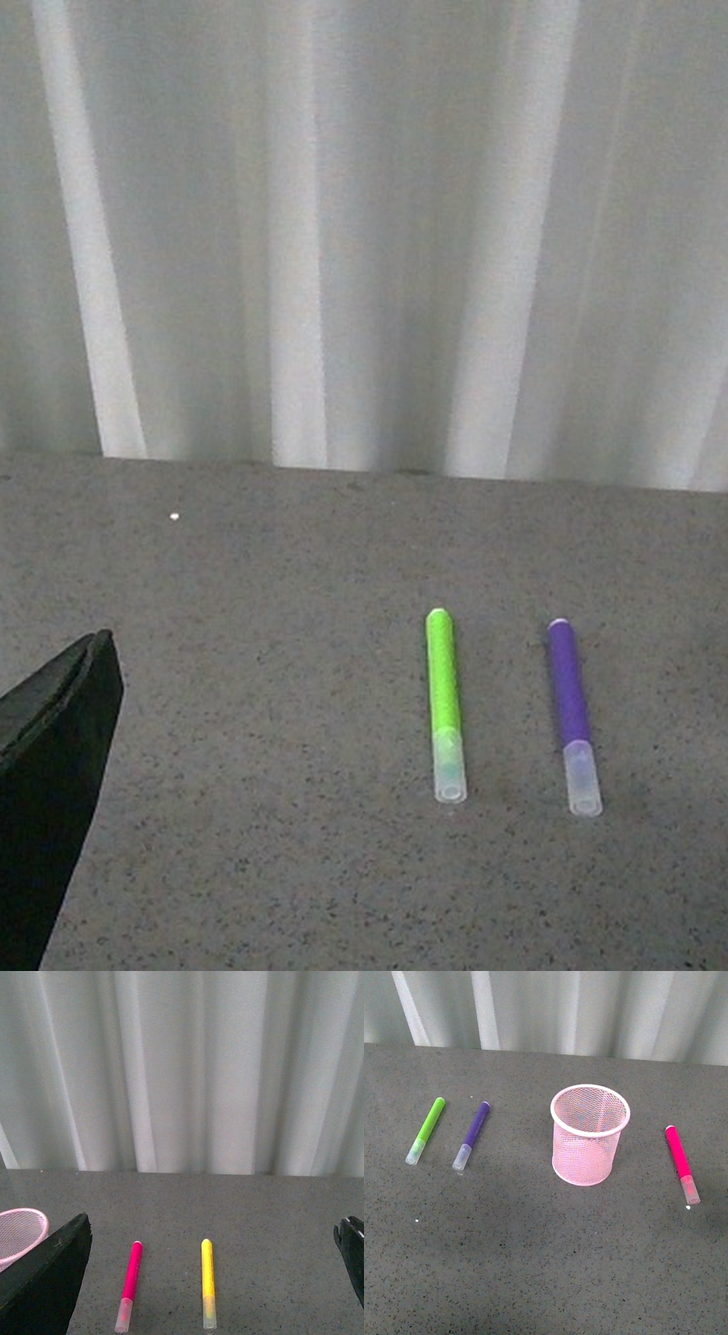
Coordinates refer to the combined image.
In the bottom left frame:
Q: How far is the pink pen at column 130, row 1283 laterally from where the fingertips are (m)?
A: Lining my fingers up with the pink pen at column 130, row 1283 takes a sideways move of 0.080 m left.
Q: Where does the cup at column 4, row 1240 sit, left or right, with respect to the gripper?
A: To bring the tool in line with the cup at column 4, row 1240, nudge it left.
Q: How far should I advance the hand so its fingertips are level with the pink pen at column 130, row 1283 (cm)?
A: The forward distance from the fingertips along the gripper's axis to the pink pen at column 130, row 1283 is 18.0 cm.
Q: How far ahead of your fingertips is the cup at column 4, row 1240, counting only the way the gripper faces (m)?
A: Along where the gripper points, the separation between its tips and the cup at column 4, row 1240 is 0.198 m.
